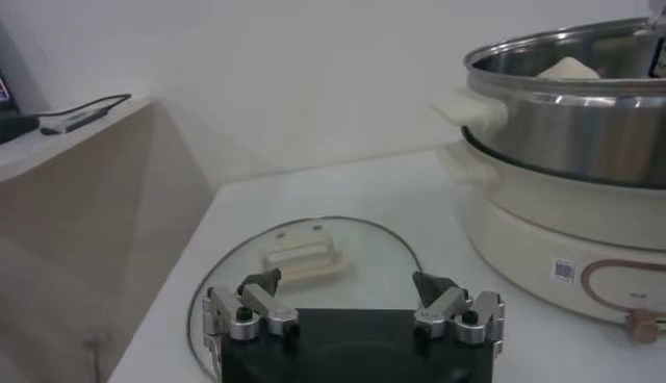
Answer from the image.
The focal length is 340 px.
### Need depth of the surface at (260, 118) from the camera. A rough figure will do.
Approximately 66 cm.

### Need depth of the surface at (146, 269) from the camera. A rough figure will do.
Approximately 83 cm.

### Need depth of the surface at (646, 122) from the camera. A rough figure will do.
Approximately 21 cm.

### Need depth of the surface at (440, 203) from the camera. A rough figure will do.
Approximately 52 cm.

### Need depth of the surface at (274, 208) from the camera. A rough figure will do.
Approximately 59 cm.

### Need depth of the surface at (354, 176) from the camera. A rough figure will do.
Approximately 64 cm.

